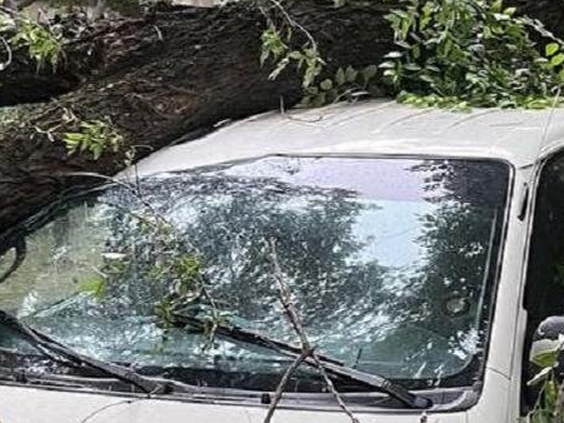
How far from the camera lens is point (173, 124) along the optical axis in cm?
426

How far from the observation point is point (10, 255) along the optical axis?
3714mm

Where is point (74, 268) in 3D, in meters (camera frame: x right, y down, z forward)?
(-0.61, 0.17, 3.57)

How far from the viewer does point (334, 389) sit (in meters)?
2.72

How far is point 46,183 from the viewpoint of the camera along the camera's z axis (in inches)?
155

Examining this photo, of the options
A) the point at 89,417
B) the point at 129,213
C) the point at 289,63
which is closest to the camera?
the point at 89,417

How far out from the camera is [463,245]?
10.8 ft

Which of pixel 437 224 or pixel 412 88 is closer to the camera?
pixel 437 224

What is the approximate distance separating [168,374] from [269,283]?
0.40m

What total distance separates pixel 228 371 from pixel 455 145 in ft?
3.39

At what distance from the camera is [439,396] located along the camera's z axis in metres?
2.91

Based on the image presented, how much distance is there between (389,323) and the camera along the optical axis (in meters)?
3.17

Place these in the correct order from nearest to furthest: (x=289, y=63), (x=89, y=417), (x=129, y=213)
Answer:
(x=89, y=417) < (x=129, y=213) < (x=289, y=63)

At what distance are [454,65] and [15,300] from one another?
197cm

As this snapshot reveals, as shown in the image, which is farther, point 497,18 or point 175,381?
point 497,18

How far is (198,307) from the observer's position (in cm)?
329

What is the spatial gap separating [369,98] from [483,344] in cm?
180

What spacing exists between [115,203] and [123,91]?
59 centimetres

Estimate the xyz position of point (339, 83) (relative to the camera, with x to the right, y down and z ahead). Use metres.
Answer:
(0.22, -0.49, 4.63)

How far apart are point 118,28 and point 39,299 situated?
4.46 feet

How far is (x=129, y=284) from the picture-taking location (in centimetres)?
343

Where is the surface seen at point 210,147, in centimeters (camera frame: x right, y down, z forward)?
(-24, -21, 402)
